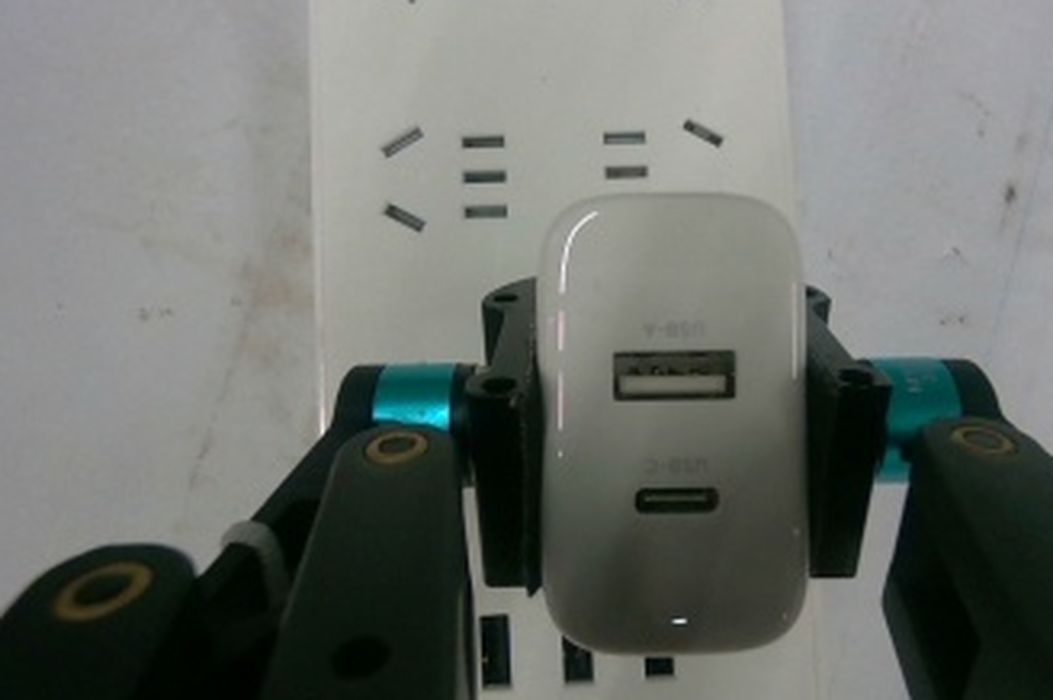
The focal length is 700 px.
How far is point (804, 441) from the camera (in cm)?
8.9
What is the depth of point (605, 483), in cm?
8.8
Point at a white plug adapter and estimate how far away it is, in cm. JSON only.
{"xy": [672, 345], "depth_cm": 8.7}
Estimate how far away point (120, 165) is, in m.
0.15
